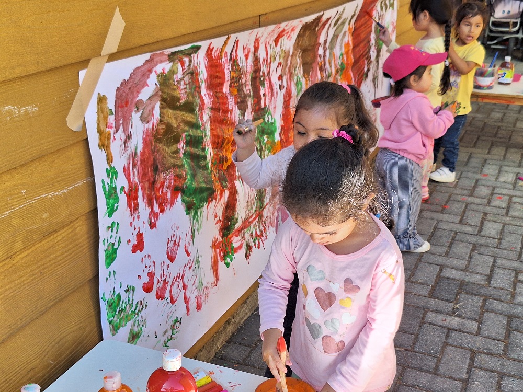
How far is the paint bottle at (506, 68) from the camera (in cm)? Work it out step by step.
Edge pixels: (506, 56), (506, 84)
Actual span ≈ 31.9 cm
Apparent span = 84 - 56 = 28 px
Focal length ≈ 530 px
Depth = focal length · actual span / apparent span = 530 · 31.9 / 28 = 603.8 cm
